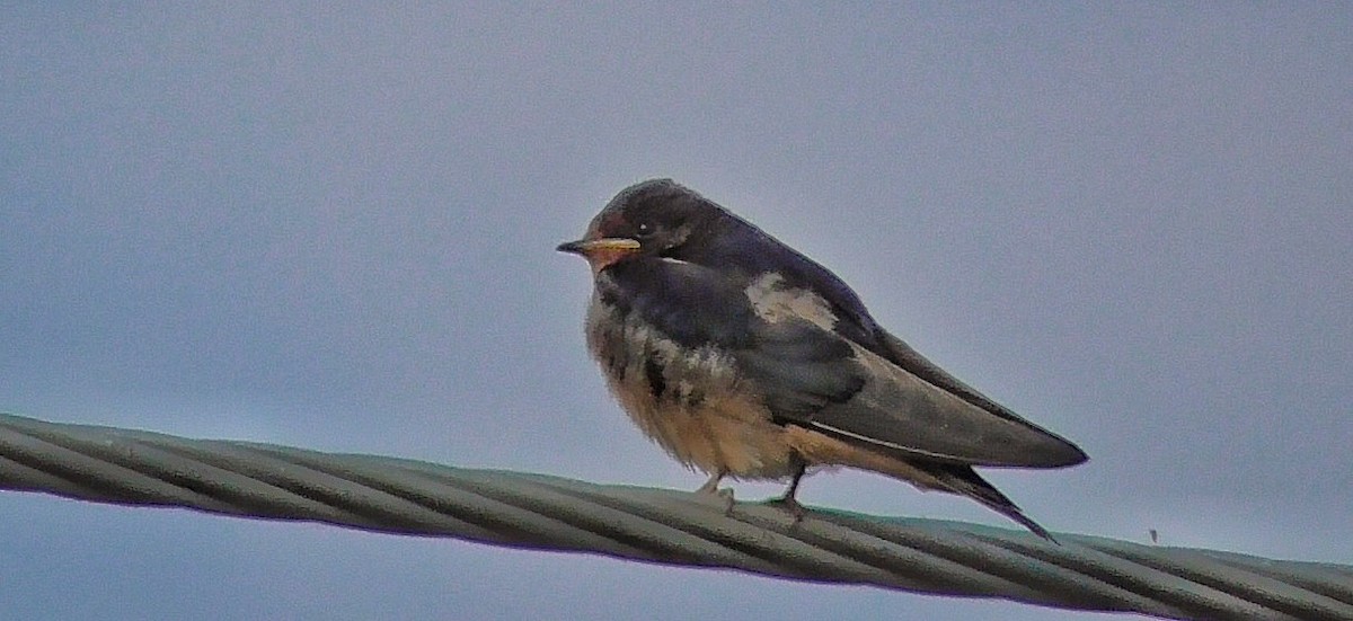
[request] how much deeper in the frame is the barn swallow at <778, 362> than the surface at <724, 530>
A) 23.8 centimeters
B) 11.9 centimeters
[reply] B
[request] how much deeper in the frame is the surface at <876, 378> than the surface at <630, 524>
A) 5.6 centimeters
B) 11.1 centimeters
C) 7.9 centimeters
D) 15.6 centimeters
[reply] B
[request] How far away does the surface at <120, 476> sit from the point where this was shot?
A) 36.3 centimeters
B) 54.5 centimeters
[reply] B
